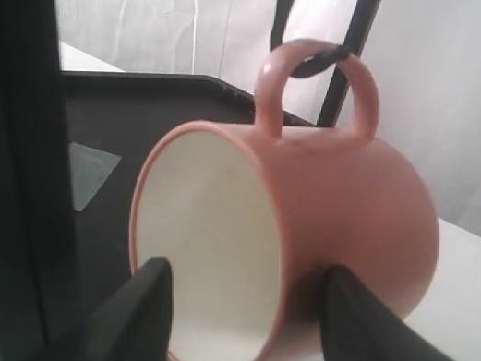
wrist-cam fingertip alignment to the pink mug at (351, 210) = right by 3.1 cm / up by 1.5 cm
lateral correction for the rack hook at (318, 59) = right
